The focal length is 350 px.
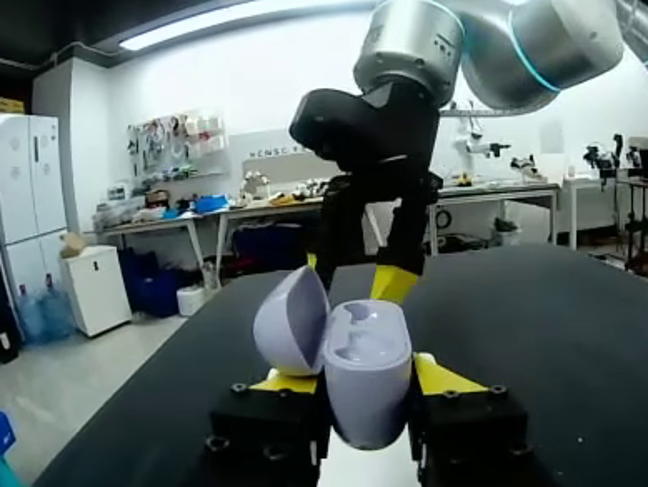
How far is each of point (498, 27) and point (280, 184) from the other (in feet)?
9.405

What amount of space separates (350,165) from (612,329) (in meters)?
0.331

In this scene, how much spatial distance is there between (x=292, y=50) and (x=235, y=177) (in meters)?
1.297

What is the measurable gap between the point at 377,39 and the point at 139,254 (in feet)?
11.383

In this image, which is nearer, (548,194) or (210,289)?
(548,194)

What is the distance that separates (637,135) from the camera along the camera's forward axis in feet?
8.168

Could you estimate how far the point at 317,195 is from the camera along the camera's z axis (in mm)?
2685

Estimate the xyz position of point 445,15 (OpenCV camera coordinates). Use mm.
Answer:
(106, -210, 260)

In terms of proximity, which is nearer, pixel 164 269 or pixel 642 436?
pixel 642 436

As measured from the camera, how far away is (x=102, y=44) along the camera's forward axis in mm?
2712

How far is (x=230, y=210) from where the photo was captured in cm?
270.6

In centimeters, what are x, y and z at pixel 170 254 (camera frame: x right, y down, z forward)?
(-147.3, 11.6, 314.6)

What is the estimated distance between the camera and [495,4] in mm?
255

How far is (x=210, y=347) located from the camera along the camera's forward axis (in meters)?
0.410

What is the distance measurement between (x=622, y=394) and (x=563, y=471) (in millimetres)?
101

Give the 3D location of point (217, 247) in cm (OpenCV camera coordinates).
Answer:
(-88.9, 4.1, 283.6)

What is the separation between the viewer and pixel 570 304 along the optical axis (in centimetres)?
36.6

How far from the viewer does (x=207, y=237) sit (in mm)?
3066

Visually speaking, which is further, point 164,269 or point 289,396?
point 164,269

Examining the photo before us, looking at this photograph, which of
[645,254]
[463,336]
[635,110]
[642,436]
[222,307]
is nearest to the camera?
[642,436]

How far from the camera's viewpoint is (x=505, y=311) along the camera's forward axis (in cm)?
39.4

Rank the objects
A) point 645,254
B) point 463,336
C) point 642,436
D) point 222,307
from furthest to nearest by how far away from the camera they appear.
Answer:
point 645,254 > point 222,307 > point 463,336 > point 642,436

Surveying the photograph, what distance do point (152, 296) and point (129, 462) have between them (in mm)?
2651
